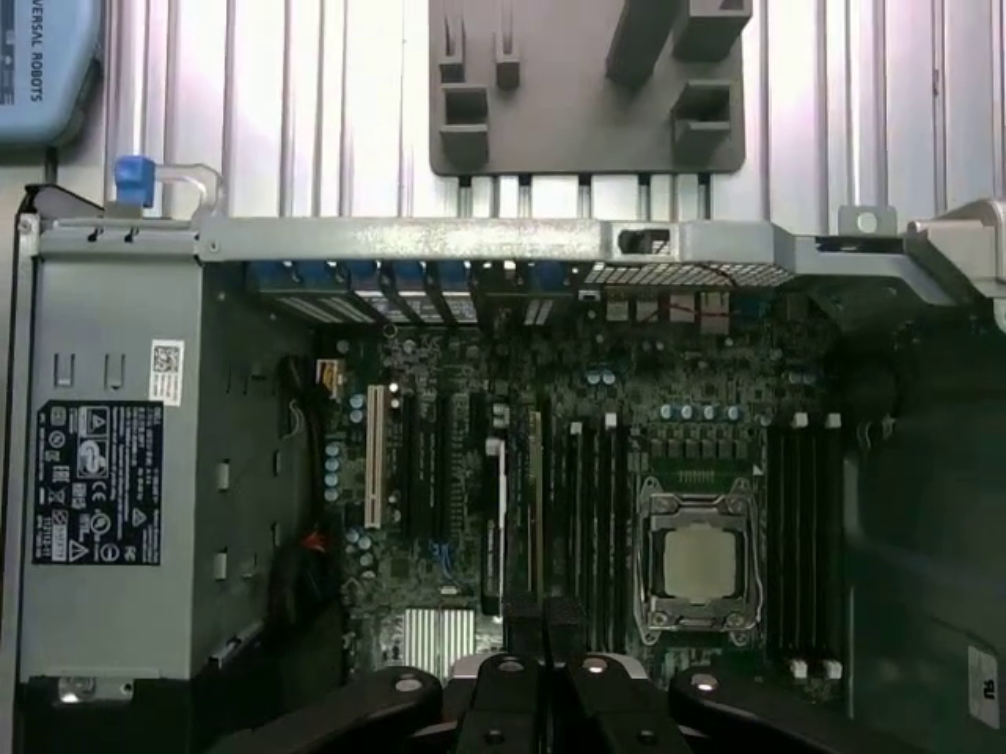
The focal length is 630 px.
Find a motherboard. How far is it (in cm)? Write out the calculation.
Location: (623, 456)
Opposite edges: (326, 496), (833, 496)
Size in the image = 833 - 326 = 507 px
Physical size ≈ 31.2 cm
Depth = focal length * physical size / size in the image = 630 * 31.2 / 507 = 38.8 cm
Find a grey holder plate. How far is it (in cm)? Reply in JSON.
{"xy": [525, 95], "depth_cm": 40.9}
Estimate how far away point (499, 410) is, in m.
0.39
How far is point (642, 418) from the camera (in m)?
0.39
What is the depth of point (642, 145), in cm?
40.8
